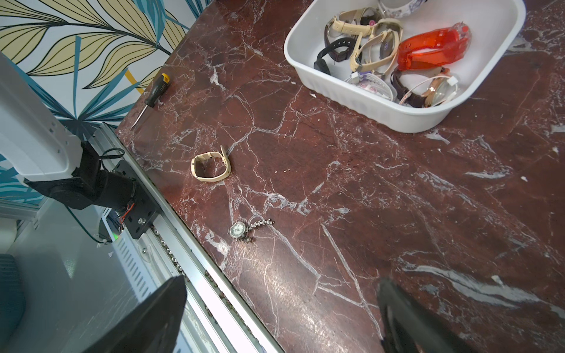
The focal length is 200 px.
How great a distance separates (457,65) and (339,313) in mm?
325

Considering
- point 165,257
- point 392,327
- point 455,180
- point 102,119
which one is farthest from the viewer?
point 102,119

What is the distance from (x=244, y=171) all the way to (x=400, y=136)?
236 millimetres

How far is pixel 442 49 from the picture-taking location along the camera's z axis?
9.59 inches

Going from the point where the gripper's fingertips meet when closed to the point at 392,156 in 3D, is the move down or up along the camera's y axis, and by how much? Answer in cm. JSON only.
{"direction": "up", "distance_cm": 7.1}

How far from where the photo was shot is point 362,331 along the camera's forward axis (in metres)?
0.214

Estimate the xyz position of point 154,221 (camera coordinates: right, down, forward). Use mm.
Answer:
(-234, 86, 379)

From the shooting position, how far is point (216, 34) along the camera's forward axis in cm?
50.6

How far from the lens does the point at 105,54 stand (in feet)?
1.720

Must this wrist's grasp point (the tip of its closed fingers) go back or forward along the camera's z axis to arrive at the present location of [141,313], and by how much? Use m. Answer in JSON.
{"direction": "back", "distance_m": 0.024}

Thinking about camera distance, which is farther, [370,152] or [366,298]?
[370,152]

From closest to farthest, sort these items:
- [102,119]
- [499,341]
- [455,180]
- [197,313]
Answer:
1. [499,341]
2. [455,180]
3. [197,313]
4. [102,119]

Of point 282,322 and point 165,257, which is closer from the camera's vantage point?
point 282,322

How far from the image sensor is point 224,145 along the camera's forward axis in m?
0.376

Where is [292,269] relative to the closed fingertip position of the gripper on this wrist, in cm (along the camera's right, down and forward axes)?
(2.0, 6.7, 16.6)

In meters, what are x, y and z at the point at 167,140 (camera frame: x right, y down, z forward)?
(-0.246, -0.069, 0.446)

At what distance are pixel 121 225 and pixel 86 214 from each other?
148mm

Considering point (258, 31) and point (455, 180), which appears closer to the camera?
point (455, 180)

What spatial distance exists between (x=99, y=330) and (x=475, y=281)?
21.47 inches

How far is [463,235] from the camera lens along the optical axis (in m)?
0.208

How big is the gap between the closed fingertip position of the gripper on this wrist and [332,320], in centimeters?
18.1

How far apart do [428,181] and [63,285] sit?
26.85 inches

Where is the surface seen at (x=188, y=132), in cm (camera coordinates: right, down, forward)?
(-19.1, -8.2, 42.7)

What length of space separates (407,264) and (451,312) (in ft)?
0.160

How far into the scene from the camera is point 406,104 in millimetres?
255

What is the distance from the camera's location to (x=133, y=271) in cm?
35.6

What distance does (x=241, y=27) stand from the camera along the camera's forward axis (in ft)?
1.561
